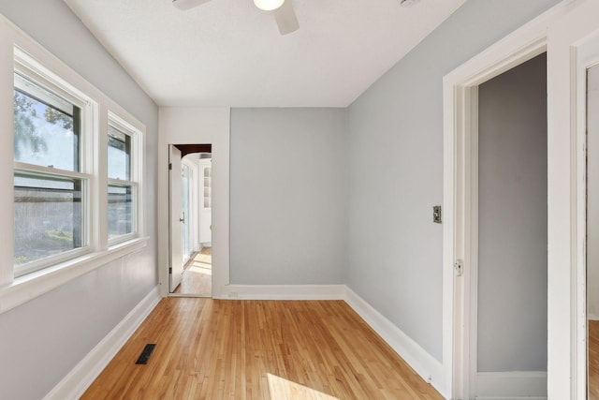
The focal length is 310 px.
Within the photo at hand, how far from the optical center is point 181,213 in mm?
4531

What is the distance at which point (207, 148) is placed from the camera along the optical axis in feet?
15.9

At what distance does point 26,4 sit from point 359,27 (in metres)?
1.89

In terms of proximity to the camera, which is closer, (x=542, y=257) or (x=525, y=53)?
(x=525, y=53)

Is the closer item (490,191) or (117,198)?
(490,191)

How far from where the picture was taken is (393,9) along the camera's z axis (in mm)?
1931

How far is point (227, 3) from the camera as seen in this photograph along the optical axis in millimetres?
1858

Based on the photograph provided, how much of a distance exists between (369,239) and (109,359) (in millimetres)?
2547

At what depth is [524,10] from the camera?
1442 millimetres

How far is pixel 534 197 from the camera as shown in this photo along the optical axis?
79.0 inches

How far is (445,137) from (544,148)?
0.67m

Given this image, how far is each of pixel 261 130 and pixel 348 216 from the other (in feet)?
5.21

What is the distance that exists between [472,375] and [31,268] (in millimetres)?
2664

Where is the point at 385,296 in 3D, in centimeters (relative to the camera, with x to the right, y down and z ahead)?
(81, 91, 291)

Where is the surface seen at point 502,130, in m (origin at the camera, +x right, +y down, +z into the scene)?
(1.29, -0.44, 1.97)

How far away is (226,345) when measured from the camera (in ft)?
8.87

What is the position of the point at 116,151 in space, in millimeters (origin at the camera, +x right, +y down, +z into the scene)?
(-1699, -452, 2871)

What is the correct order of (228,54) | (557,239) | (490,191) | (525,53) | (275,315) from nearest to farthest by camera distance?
(557,239) → (525,53) → (490,191) → (228,54) → (275,315)

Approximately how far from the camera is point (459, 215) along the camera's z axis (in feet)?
6.30

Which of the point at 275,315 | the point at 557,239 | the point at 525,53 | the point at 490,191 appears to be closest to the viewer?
the point at 557,239

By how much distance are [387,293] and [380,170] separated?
116cm

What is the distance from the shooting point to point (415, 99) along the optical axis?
2387mm

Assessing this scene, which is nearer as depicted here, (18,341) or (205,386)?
(18,341)
